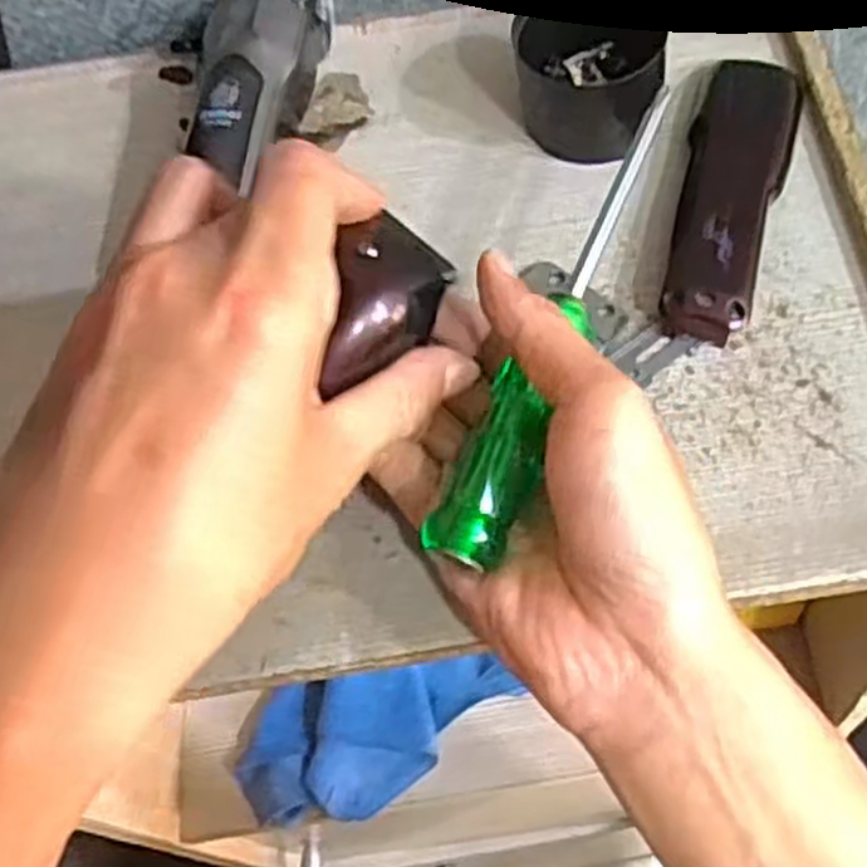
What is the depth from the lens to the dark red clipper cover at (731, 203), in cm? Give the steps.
Edge pixels: (758, 62), (697, 340)
Physical size parallel to the image plane: about 11.3 cm
Size in pixels = sqrt((758 - 697)^2 + (340 - 62)^2) = 285 px
Focal length: about 1000 px
Distance = focal length * physical size / size in pixels = 1000 * 11.3 / 285 = 39.6 cm
